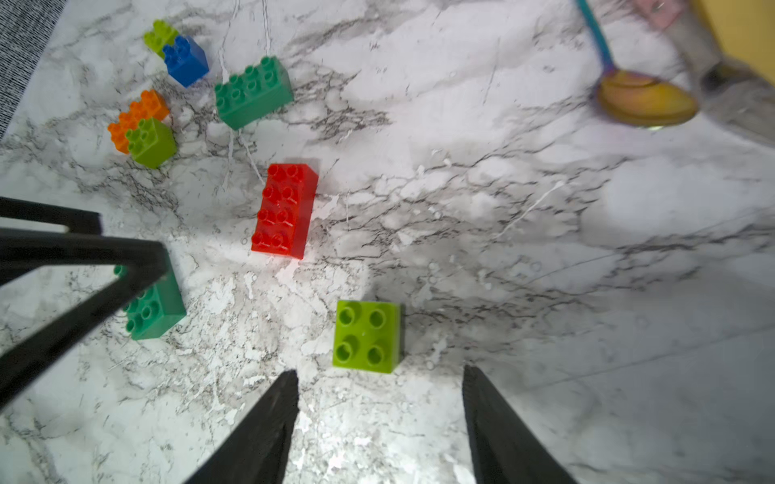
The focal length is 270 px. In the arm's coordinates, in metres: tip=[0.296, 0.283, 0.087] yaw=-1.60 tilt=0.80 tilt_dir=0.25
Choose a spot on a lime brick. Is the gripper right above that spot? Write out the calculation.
Lime brick: at (366, 334)
Where the gripper would land: (413, 360)
Gap right in the picture ≈ -0.017 m
Gap up in the picture ≈ 0.015 m
Picture right, in the arm's axes = (cos(yaw), sin(yaw)) = (cos(-1.60), sin(-1.60)) = (-0.029, -1.000)
Picture up, in the arm's axes = (-sin(yaw), cos(yaw)) = (1.000, -0.029)
Move = gap right × picture right + gap up × picture up = -0.017 × (-0.029, -1.000) + 0.015 × (1.000, -0.029) = (0.015, 0.017) m
Target = tip + move = (0.296, 0.283) + (0.015, 0.017) = (0.311, 0.300) m
Length of the move = √(0.015² + 0.017²) = 0.023 m
Lined up (within 0.02 m)? 0.023 ≥ 0.02, so no
